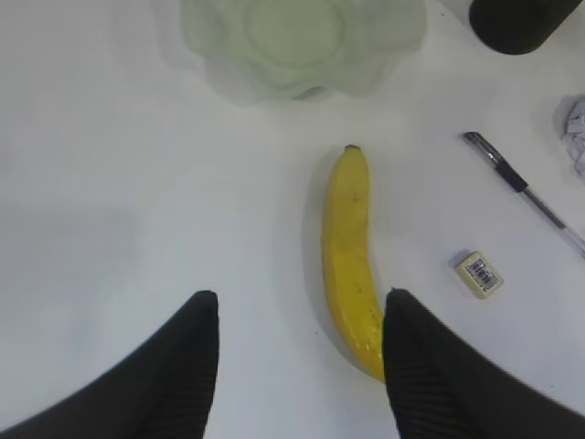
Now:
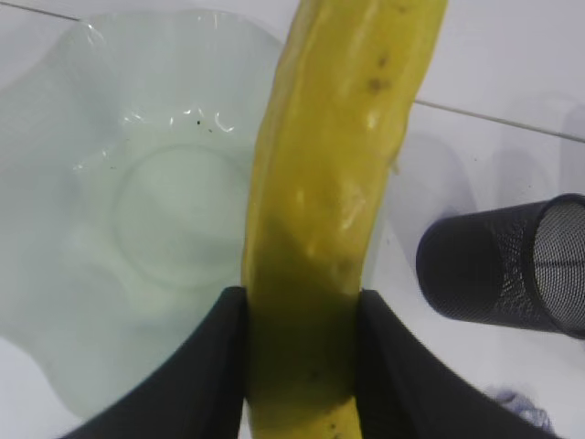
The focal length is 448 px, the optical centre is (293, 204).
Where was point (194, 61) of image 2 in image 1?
out of view
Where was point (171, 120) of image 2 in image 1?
out of view
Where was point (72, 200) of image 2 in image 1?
[225, 30]
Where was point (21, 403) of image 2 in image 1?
[229, 138]
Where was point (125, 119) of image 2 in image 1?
out of view
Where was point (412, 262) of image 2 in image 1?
[466, 22]
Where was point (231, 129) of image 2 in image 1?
out of view
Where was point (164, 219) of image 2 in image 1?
[280, 29]
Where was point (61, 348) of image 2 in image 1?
[243, 108]
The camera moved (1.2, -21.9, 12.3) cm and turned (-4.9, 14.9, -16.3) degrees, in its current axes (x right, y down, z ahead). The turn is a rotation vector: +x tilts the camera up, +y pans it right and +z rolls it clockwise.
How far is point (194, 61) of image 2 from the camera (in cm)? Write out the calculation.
Same point in image 1: out of view, so can't triangulate
Depth ≈ 26.3 cm
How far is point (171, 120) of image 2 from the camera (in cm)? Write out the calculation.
Same point in image 1: out of view, so can't triangulate
Depth ≈ 27.9 cm
